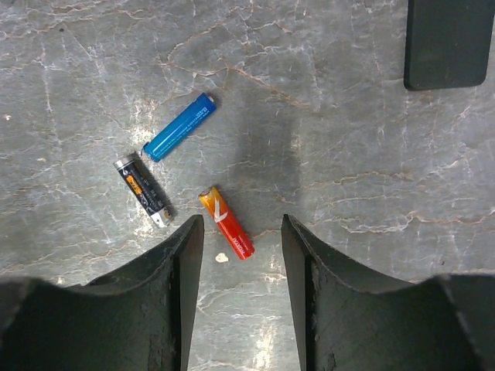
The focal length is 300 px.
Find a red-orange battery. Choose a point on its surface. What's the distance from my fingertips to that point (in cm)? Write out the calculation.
Where the fingertips would meet: pixel (241, 223), depth ≈ 14.9 cm
Red-orange battery: pixel (225, 222), depth ≈ 16.2 cm
Forward = object depth − fingertip depth = 16.2 − 14.9 = 1.3 cm
Right of the fingertips ≈ -0.9 cm
Down from the fingertips ≈ 0.1 cm
Straight-line distance = √(forward² + right² + down²) = √(1.3² + (-0.9)² + 0.1²) = 1.6 cm
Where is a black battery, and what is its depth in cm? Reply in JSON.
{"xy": [141, 191], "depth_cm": 15.6}
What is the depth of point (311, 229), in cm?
17.2
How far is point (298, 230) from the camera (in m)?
0.122
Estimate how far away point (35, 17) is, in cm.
14.4
